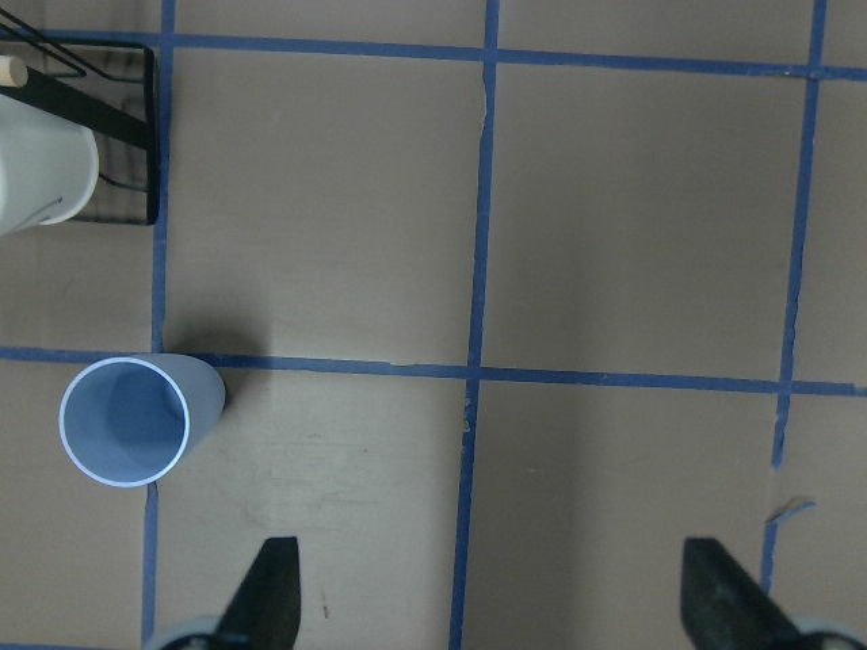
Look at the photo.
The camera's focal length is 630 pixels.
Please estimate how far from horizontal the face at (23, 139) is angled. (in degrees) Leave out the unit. 84
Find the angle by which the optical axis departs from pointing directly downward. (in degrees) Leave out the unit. 3
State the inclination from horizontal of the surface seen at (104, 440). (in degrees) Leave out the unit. 84
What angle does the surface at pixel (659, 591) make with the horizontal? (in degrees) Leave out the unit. 0
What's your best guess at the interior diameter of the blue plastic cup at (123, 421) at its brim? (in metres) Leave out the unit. 0.074
